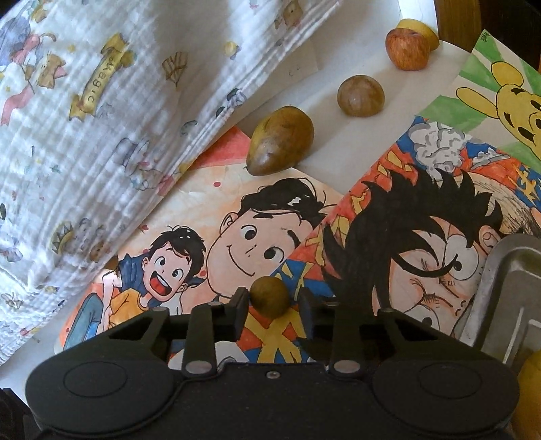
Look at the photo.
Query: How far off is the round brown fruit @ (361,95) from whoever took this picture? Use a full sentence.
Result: In this image, the depth of the round brown fruit @ (361,95) is roughly 0.213 meters.
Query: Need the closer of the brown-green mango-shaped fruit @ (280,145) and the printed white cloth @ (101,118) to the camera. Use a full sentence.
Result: Of the brown-green mango-shaped fruit @ (280,145) and the printed white cloth @ (101,118), nearest the camera position is the printed white cloth.
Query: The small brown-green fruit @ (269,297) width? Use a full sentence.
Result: In reality, the small brown-green fruit @ (269,297) is 0.029 meters wide.
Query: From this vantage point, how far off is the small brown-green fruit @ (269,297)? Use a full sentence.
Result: Judging by eye, the small brown-green fruit @ (269,297) is 0.154 meters from the camera.
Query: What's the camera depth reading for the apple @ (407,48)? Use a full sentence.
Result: The scene depth at the apple @ (407,48) is 0.217 meters.
